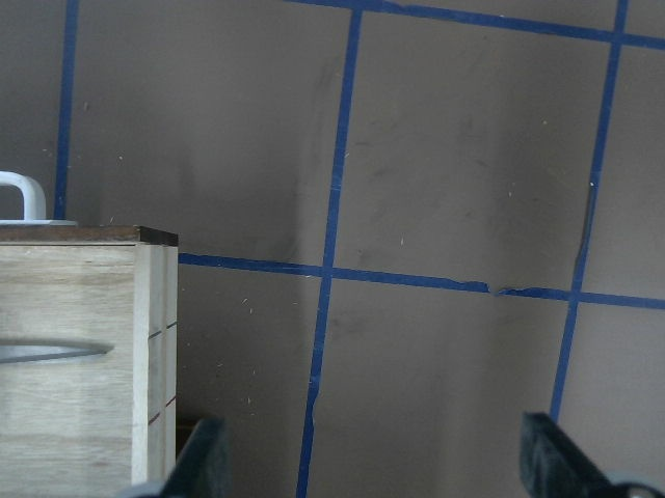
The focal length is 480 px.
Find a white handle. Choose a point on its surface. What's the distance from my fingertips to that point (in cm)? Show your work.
Where the fingertips would meet: pixel (370, 424), depth ≈ 16.0 cm
White handle: pixel (31, 189), depth ≈ 29.7 cm
Forward = object depth - fingertip depth = 29.7 - 16.0 = 13.7 cm
Right of the fingertips ≈ -19.9 cm
Down from the fingertips ≈ -9.6 cm
Distance = √(forward² + right² + down²) = √(13.7² + (-19.9)² + (-9.6)²) = 26.0 cm
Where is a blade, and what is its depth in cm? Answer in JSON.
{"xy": [12, 353], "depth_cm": 32.7}
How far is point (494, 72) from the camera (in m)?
0.431
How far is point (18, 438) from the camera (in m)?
0.329
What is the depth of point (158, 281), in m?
0.304
